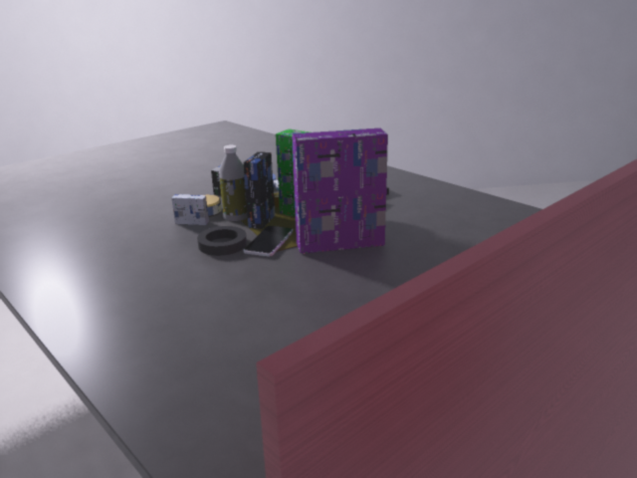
Q1. Give me the depth of the box at (259, 189).
A1. About 1.37 m

Q2. Give me the depth of the phone at (268, 241).
A2. About 1.33 m

Q3. Give me the depth of the spot at pixel (219, 212).
A3. About 1.52 m

Q4. Give me the depth of the bottle at (233, 186).
A4. About 1.43 m

Q5. Give me the depth of the spot at pixel (284, 209).
A5. About 1.49 m

Q6. Give me the depth of the spot at pixel (214, 468).
A6. About 0.73 m

